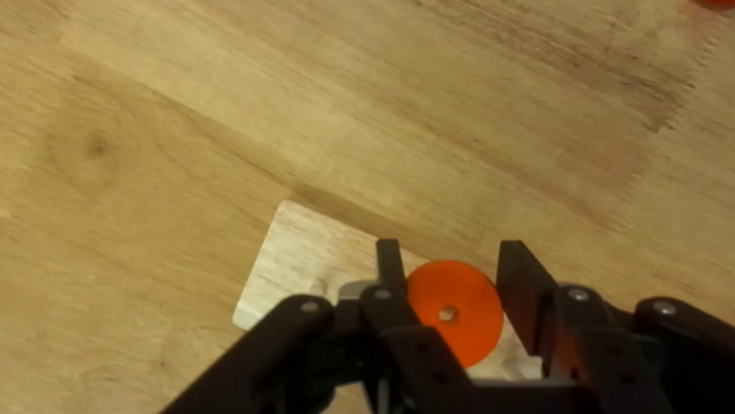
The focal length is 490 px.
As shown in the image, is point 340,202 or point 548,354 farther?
point 340,202

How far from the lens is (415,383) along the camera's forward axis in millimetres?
86

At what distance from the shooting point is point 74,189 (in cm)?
20.4

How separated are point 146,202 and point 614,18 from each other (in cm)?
20.9

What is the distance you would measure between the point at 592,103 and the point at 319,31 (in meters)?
0.117

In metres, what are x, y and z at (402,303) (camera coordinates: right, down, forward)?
(0.009, 0.024, 0.123)

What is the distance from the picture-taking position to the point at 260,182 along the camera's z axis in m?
0.205

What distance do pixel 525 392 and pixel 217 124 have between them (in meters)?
0.161

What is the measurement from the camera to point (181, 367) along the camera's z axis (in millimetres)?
203

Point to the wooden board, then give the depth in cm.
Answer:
(298,250), 19.3 cm

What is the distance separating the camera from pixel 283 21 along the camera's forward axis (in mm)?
206

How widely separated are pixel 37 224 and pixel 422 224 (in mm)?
161

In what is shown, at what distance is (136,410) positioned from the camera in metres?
0.202

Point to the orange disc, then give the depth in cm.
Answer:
(471,307), 16.6 cm

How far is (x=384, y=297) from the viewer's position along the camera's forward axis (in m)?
0.125

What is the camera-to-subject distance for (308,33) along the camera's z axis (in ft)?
0.675

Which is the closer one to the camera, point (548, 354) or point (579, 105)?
point (548, 354)

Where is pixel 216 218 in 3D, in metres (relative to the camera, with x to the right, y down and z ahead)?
(-0.063, 0.005, 0.204)

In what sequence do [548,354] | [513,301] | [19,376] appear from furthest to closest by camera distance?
[19,376] → [513,301] → [548,354]
